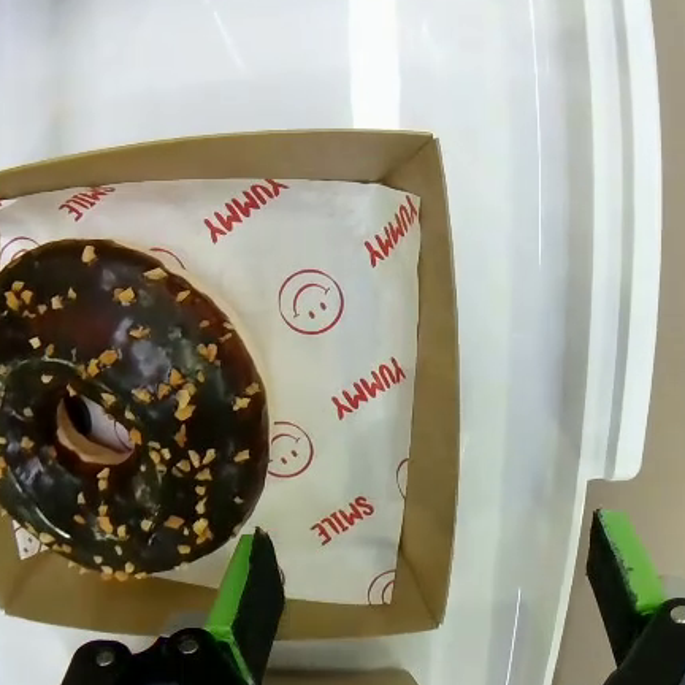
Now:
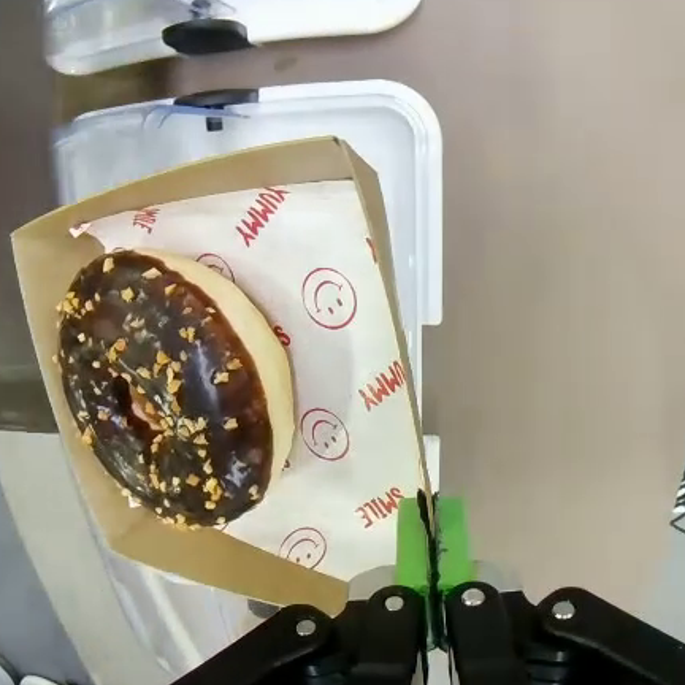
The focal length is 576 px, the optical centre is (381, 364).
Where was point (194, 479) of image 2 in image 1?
moved
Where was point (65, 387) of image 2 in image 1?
moved
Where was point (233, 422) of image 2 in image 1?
moved
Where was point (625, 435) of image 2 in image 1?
out of view
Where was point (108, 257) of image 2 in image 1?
moved
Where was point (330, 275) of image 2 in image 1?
moved
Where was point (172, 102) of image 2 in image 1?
out of view
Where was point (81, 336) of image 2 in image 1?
moved
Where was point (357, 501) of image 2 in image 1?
moved
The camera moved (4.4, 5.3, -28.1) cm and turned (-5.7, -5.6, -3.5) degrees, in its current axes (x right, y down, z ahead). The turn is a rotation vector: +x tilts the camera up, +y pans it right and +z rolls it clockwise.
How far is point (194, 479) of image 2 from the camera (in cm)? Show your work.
In image 1: it moved, so can't triangulate
Estimated depth: about 15.3 cm
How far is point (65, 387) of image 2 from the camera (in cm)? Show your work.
In image 1: it moved, so can't triangulate
Estimated depth: about 16.9 cm
